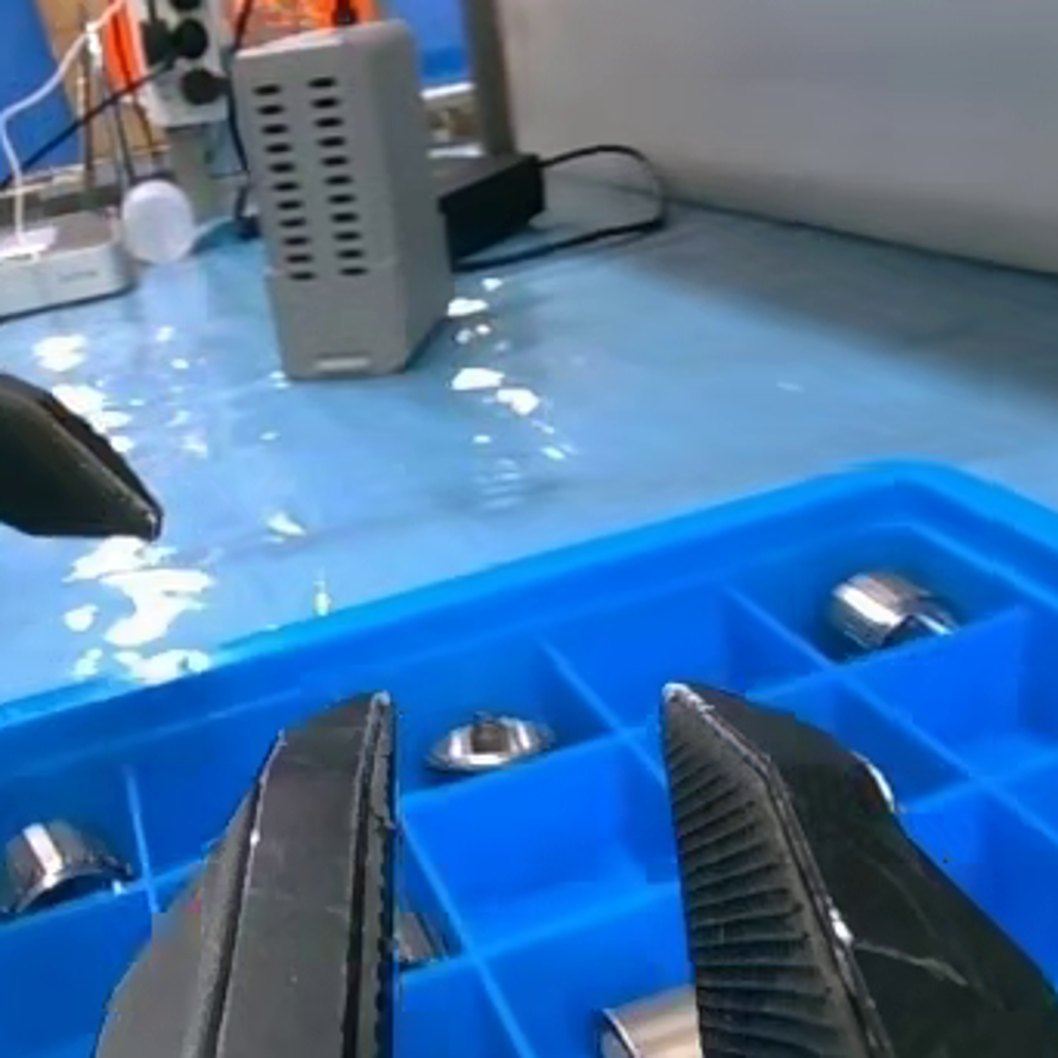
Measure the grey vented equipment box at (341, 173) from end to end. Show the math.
Physical size ≈ 17.5 cm
Edge pixels: (320, 33), (372, 372)
Size in the image = sqrt((372 - 320)^2 + (372 - 33)^2) = 343 px
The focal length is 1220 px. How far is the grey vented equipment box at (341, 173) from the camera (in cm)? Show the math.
Distance from the camera = focal length * physical size / size in the image = 1220 * 17.5 / 343 = 62.2 cm
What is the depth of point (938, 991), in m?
0.067
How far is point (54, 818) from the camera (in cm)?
29.2
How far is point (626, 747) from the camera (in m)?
0.272
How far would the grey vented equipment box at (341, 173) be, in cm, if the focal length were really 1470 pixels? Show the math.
Distance from the camera = focal length * physical size / size in the image = 1470 * 17.5 / 343 = 75.0 cm
